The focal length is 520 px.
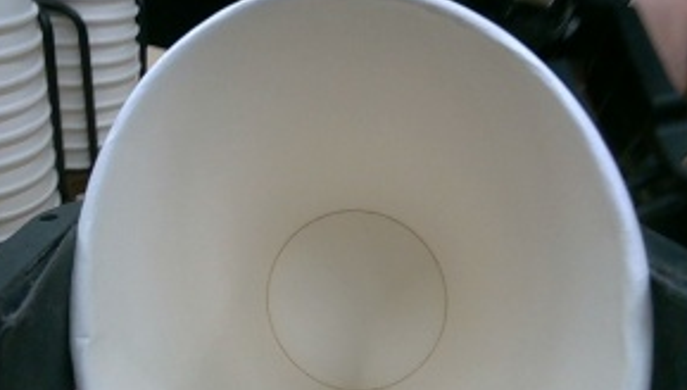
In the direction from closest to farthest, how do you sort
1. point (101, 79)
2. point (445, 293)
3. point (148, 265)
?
1. point (148, 265)
2. point (445, 293)
3. point (101, 79)

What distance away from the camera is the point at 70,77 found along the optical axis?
293mm

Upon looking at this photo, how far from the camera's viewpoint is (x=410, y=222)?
0.118 meters

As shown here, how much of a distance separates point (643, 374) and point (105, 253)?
0.075 m

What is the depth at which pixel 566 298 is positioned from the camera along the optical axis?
3.12 inches

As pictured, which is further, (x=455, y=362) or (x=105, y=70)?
(x=105, y=70)

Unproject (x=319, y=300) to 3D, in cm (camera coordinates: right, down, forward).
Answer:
(-0.6, 2.6, 12.7)

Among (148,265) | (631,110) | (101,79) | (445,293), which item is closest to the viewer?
(148,265)

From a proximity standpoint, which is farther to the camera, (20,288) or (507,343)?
(507,343)

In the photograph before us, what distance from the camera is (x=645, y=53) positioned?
0.489 feet

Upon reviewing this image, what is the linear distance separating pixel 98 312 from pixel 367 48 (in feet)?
0.193

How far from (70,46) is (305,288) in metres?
0.246

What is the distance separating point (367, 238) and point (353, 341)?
2.5cm

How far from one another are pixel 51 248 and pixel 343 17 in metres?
0.056

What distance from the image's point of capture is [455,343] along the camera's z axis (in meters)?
0.107

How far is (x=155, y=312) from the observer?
0.282 feet

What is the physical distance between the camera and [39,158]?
26.3cm

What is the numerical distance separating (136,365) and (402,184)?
0.060 m

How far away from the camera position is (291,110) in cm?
9.4

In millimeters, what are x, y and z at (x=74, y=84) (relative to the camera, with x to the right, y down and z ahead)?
(-164, -68, 296)

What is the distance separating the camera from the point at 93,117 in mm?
310

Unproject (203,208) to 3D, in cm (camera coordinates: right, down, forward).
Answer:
(-2.7, 0.2, 9.5)

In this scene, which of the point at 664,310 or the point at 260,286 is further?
the point at 260,286
